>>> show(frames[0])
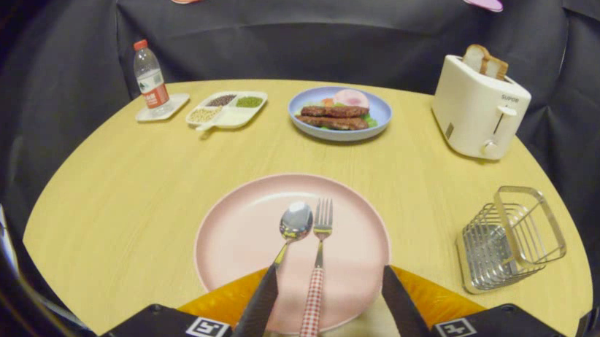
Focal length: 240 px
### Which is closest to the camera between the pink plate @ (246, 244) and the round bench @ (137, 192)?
pink plate

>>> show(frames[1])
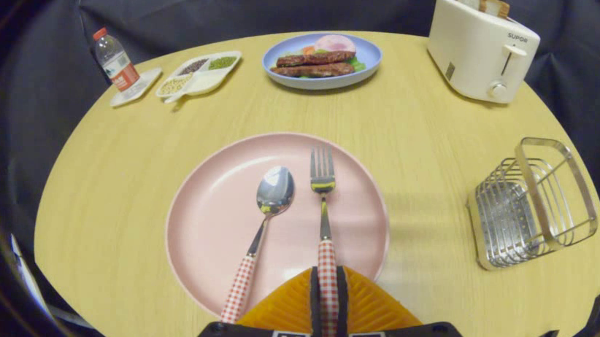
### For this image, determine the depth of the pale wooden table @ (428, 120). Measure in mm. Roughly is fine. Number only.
277

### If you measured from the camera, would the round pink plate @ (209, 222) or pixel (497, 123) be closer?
round pink plate @ (209, 222)

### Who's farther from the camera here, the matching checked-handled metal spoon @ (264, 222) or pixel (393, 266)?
matching checked-handled metal spoon @ (264, 222)

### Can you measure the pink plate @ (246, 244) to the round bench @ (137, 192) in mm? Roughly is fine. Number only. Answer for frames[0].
221

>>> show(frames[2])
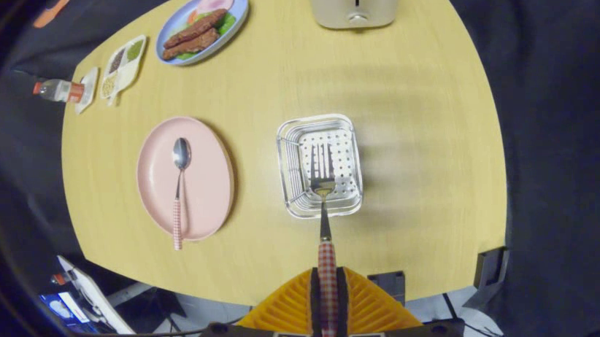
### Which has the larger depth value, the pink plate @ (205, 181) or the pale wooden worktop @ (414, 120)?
pink plate

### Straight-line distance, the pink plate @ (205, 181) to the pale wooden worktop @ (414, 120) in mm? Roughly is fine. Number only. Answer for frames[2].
326

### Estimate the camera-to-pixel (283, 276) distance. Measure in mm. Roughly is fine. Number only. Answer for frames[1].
176

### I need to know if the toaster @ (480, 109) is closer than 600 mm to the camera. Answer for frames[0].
Yes

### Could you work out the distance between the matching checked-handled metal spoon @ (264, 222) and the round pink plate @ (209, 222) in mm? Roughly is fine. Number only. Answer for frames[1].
57

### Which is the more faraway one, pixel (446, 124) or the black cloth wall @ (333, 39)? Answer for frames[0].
black cloth wall @ (333, 39)

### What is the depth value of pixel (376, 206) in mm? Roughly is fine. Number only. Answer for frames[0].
283

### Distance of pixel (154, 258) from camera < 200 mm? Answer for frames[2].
No

